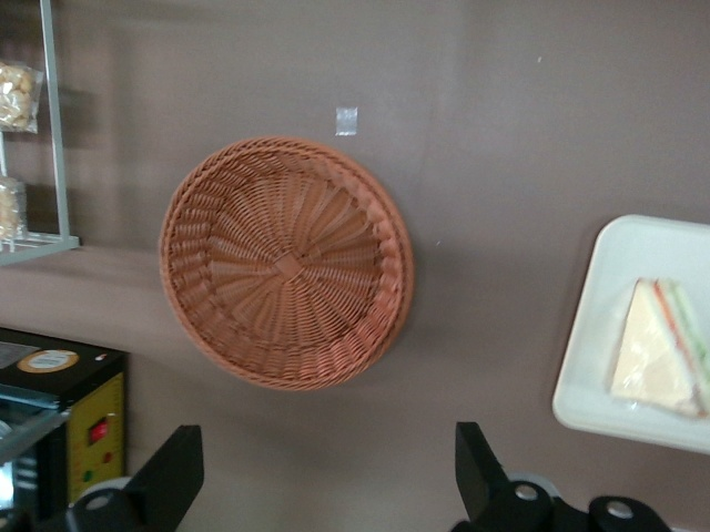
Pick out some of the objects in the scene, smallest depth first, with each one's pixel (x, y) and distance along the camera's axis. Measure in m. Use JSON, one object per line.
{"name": "clear snack bag", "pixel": [12, 192], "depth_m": 0.455}
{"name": "white tray", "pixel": [630, 247], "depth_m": 0.483}
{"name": "black yellow electronic device", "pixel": [62, 401], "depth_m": 0.486}
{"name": "brown wicker basket", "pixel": [286, 263], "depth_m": 0.524}
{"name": "gray metal rack", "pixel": [36, 245], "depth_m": 0.537}

